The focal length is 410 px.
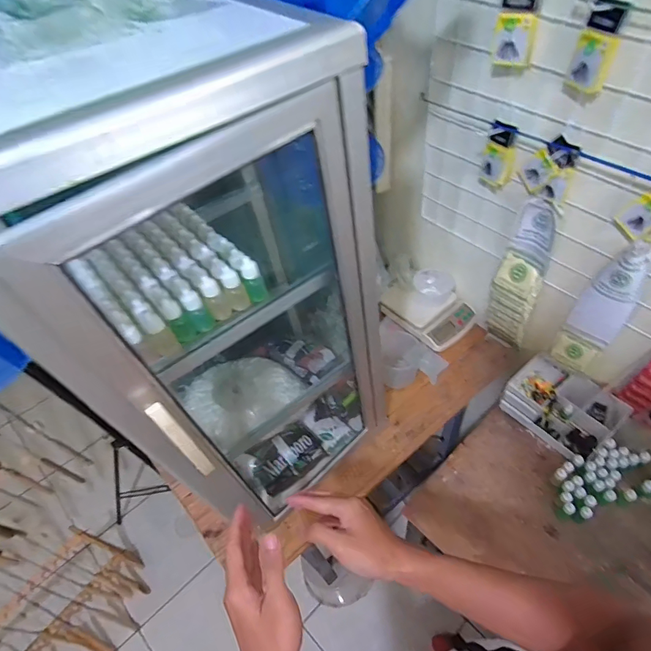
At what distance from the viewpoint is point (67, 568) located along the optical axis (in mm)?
1325

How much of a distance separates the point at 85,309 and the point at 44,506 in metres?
1.685

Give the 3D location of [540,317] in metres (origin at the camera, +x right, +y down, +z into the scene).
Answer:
(0.483, -0.013, 0.881)

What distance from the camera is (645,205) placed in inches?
23.38

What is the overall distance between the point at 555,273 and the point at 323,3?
581mm

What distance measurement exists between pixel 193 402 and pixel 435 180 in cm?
67.6

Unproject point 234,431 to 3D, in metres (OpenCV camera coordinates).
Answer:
(-0.164, 0.203, 0.770)

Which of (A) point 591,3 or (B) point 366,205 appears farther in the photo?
(A) point 591,3

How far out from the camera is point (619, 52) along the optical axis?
0.549 meters

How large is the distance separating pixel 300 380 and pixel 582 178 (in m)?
0.608

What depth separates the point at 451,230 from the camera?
3.158ft

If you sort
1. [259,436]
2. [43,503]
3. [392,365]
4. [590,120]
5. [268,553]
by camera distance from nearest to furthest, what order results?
[268,553], [590,120], [259,436], [392,365], [43,503]

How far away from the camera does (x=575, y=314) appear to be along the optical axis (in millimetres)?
783

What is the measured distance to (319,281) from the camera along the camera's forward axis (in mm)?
519

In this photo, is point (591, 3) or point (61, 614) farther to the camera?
point (61, 614)

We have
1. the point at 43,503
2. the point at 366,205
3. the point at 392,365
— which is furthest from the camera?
the point at 43,503

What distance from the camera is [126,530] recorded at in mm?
1537

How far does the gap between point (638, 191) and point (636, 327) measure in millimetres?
252

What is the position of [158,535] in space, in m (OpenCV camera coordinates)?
(-0.617, 0.801, 1.546)

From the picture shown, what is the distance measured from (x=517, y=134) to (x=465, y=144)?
119 mm

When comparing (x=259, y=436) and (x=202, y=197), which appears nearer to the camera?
(x=202, y=197)

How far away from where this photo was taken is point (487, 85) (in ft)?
2.278

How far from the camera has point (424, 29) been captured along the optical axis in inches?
29.76
